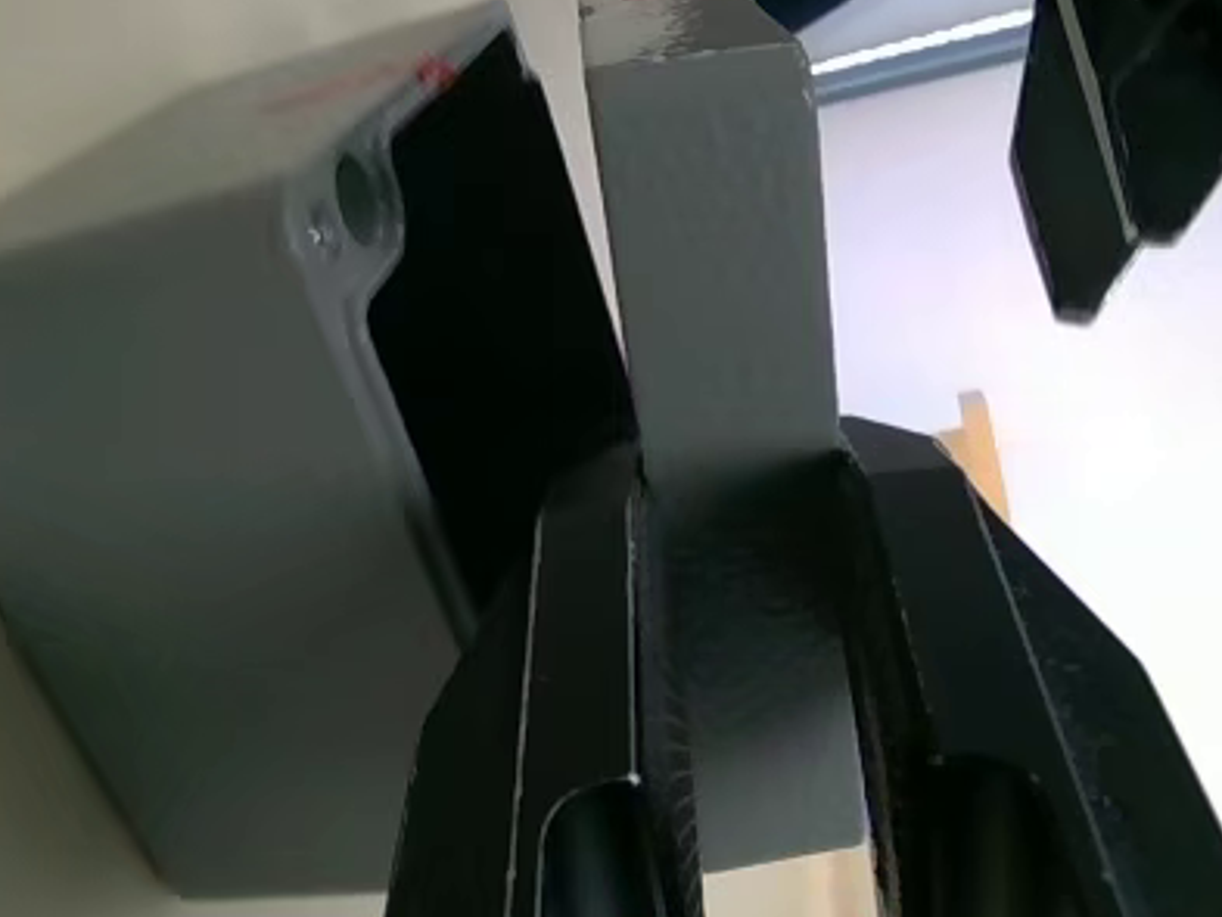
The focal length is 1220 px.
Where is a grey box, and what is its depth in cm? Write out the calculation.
Position in the image: (704, 104)
Endpoints: (638, 419), (835, 390)
Size in pixels = sqrt((835 - 638)^2 + (419 - 390)^2) = 199 px
True size ≈ 1.4 cm
Depth = focal length * true size / size in pixels = 1220 * 1.4 / 199 = 8.6 cm
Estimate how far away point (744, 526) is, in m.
0.09
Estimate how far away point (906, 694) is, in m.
0.07
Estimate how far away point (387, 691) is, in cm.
10.4
